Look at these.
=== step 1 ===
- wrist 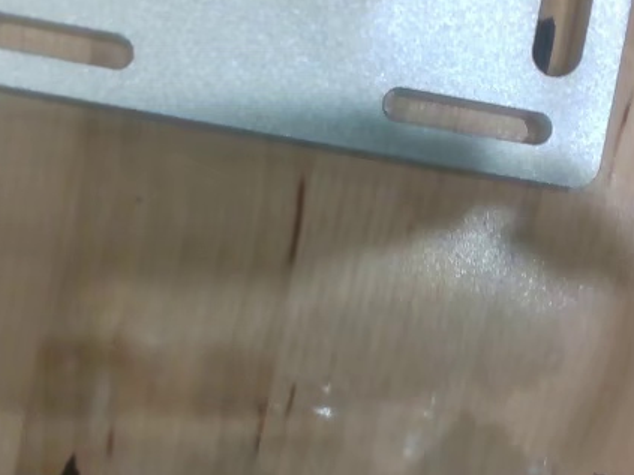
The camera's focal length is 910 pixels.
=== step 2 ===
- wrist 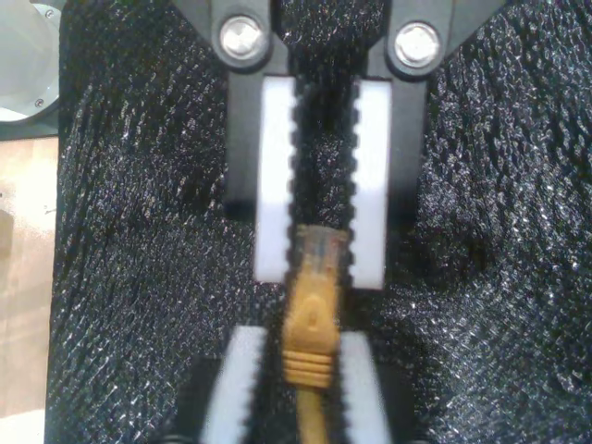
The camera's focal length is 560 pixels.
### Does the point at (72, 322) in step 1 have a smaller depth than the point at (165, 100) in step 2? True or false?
true

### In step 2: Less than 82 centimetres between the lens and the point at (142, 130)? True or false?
true

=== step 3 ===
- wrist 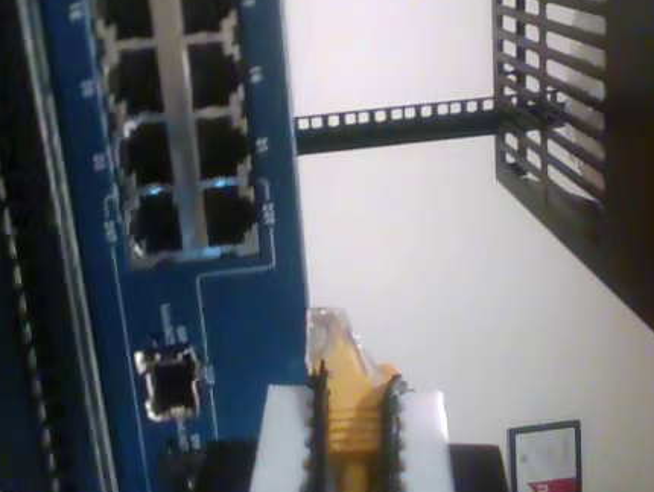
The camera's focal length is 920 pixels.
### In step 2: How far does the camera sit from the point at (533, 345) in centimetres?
36

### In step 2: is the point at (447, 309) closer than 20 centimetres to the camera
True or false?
false

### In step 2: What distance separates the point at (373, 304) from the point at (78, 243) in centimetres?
22

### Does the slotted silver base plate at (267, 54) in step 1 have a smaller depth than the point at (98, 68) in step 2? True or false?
true

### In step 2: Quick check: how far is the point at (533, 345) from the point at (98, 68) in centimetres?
37

